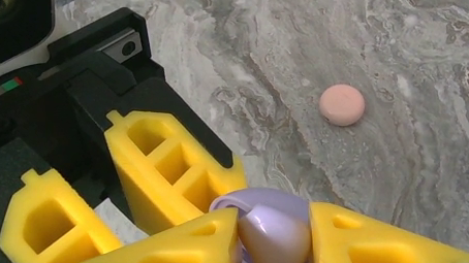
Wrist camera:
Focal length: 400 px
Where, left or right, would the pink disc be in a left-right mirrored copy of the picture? Left.
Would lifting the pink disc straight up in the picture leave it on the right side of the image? Yes.
